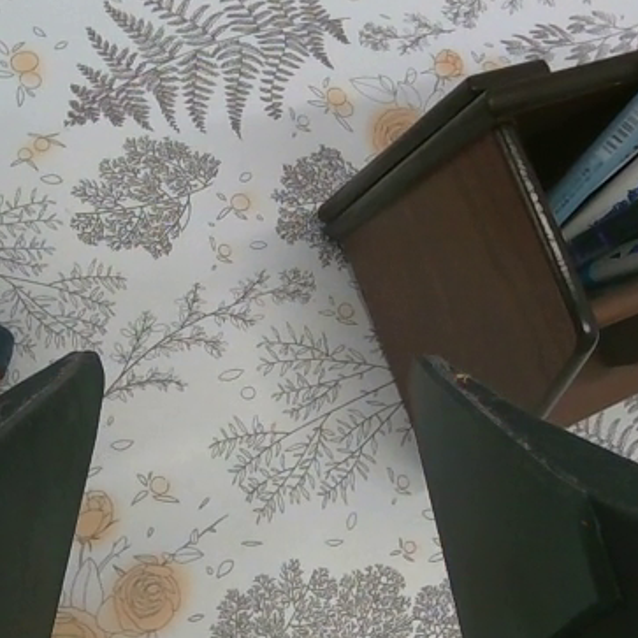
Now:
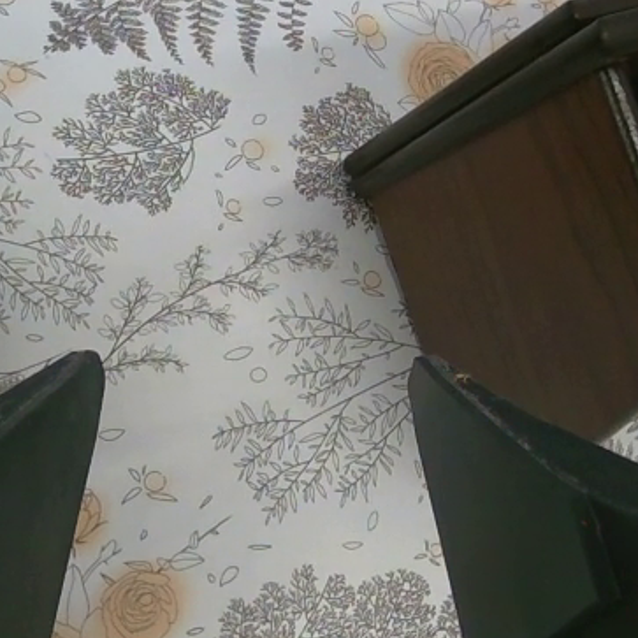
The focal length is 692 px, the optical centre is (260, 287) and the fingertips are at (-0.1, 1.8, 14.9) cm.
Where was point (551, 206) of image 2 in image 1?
[473, 238]
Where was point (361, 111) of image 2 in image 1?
[332, 168]
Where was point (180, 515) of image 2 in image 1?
[181, 515]
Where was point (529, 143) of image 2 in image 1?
[453, 188]
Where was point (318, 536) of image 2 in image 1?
[303, 534]
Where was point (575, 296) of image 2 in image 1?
[497, 310]
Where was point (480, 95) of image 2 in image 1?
[413, 151]
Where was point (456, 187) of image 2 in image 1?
[404, 227]
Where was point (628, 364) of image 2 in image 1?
[539, 364]
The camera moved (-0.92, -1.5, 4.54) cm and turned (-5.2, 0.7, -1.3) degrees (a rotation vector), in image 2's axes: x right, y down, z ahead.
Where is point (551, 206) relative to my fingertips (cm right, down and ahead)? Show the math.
In image 1: (473, 238)
Lens distortion: small
With the camera's turn undone = (473, 238) rotated by (5.2, -0.7, 1.3) degrees = (468, 179)
Parallax in x = 468 - 551 = -83 px
Pixels from centre = 468 - 260 = 208 px
Depth = (focal length * move right - pixels from centre * move ahead) / parallax = (692 * (-0.92) - 208 * 4.54) / (-83) = (-636.64 - 944.32) / (-83) = -1580.96 / (-83) = 19.0 cm
Right of the camera = (x - centre x) * depth / focal length = (551 - 260) * 19.0 / 692 = 8.0 cm
Down from the camera = (y - centre y) * depth / focal length = (206 - 287) * 19.0 / 692 = -2.2 cm
From the fingertips = (right, down, depth) - fingertips = (8.0, -2.2, 19.0) - (-0.1, 1.8, 14.9) = (8.1, -4.0, 4.1) cm
Between the fingers? no
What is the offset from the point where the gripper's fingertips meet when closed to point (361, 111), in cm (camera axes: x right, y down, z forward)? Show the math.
In image 1: (332, 168)
Lens distortion: small
With the camera's turn undone = (332, 168) rotated by (5.2, -0.7, 1.3) degrees = (328, 104)
Parallax in x = 328 - 361 = -33 px
Pixels from centre = 328 - 260 = 68 px
Depth = (focal length * move right - pixels from centre * move ahead) / parallax = (692 * (-0.92) - 68 * 4.54) / (-33) = (-636.64 - 308.72) / (-33) = -945.36 / (-33) = 28.6 cm
Right of the camera = (x - centre x) * depth / focal length = (361 - 260) * 28.6 / 692 = 4.2 cm
Down from the camera = (y - centre y) * depth / focal length = (111 - 287) * 28.6 / 692 = -7.3 cm
From the fingertips = (right, down, depth) - fingertips = (4.2, -7.3, 28.6) - (-0.1, 1.8, 14.9) = (4.3, -9.1, 13.7) cm
Between the fingers? no
